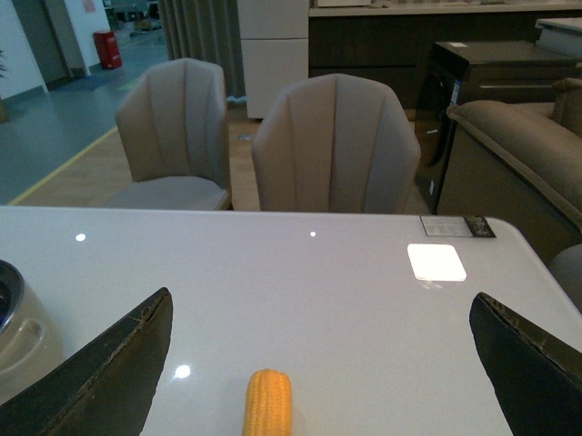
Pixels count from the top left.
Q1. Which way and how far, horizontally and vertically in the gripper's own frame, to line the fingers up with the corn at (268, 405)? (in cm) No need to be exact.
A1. Move 3 cm to the left and 26 cm down.

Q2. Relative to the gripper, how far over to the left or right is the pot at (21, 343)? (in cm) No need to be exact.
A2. Approximately 29 cm to the left.

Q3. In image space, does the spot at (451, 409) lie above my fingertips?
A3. No.

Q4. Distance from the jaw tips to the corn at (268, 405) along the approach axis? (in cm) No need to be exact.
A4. 14 cm or so.

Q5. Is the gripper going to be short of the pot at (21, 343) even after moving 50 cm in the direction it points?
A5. no

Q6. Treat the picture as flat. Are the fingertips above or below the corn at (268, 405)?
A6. The fingertips appear above the corn at (268, 405) in the picture.

